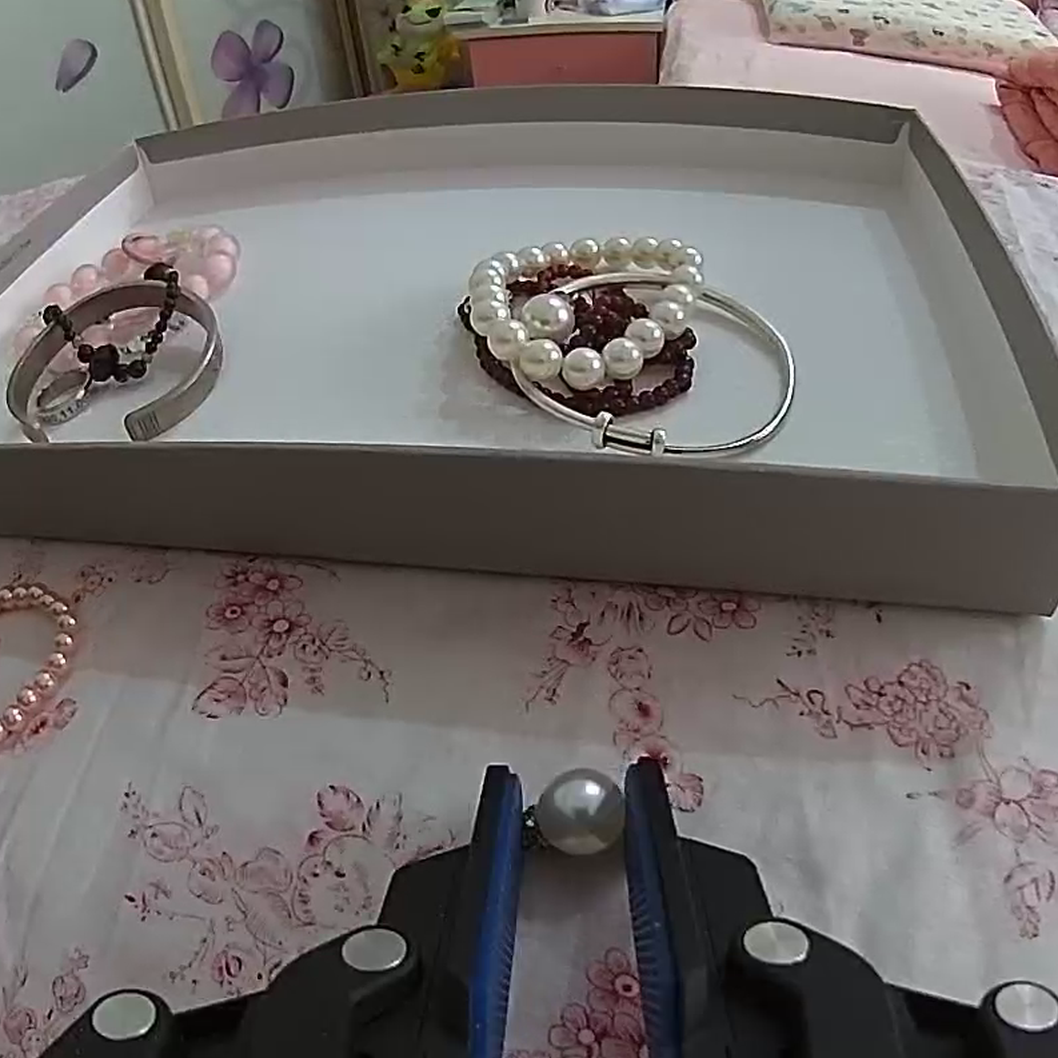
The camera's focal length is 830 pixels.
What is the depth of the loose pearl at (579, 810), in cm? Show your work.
Physical size ≈ 1.3 cm
Edge pixels: (579, 767), (579, 855)
Size in the image = 855 - 767 = 88 px
Depth = focal length × physical size / size in the image = 830 × 1.3 / 88 = 12.3 cm
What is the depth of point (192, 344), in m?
0.223
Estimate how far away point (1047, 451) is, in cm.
14.5
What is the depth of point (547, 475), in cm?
13.3
